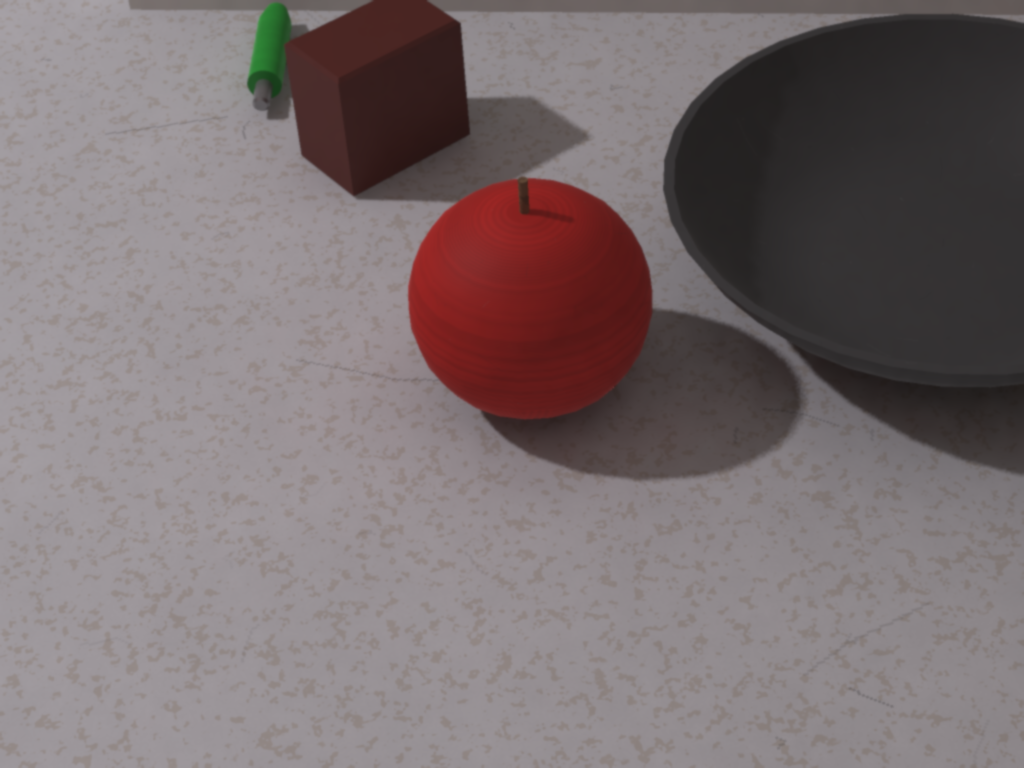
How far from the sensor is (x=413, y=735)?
0.469m

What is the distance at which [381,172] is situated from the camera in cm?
61.3

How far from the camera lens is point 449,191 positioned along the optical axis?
24.10 inches

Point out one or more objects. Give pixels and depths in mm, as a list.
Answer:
- plug (269, 55): 649 mm

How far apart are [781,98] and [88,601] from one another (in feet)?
0.818

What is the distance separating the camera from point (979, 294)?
1.840ft

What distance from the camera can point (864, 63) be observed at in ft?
1.996

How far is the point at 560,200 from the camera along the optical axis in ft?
1.691

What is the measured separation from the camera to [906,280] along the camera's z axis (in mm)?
567

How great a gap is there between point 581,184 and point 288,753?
0.216 m

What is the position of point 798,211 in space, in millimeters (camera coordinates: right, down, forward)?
(83, -50, 589)

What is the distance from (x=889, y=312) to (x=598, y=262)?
9.7cm

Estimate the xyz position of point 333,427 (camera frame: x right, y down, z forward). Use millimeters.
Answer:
(-47, 12, 543)

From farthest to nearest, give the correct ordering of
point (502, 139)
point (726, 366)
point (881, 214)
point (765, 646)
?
1. point (502, 139)
2. point (881, 214)
3. point (726, 366)
4. point (765, 646)

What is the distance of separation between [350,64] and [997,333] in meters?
0.197

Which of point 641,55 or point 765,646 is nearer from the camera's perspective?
point 765,646

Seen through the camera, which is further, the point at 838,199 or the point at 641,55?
the point at 641,55

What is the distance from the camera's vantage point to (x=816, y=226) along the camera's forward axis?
1.920ft
